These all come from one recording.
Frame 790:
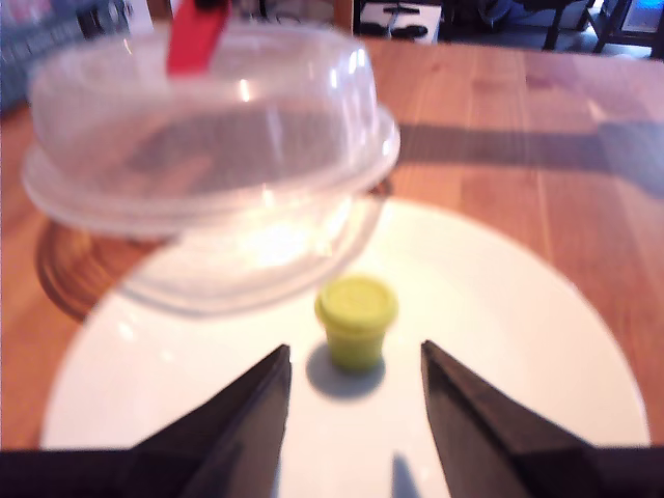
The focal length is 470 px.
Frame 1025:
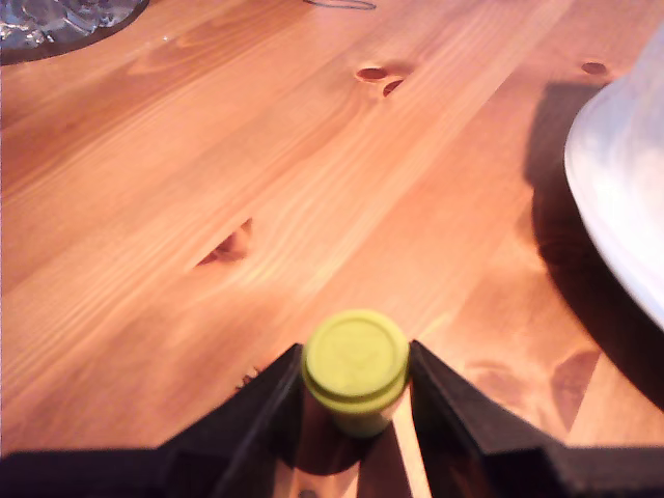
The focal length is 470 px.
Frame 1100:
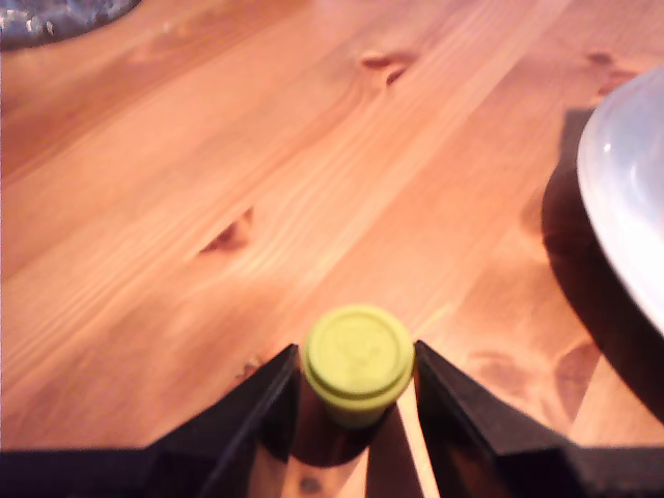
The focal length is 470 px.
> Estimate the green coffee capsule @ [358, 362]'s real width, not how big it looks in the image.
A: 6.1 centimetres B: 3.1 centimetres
B
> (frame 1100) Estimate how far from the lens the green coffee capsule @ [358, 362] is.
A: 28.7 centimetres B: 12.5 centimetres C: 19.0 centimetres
B
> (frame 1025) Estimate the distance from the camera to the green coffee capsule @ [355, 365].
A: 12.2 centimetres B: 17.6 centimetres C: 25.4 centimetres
A
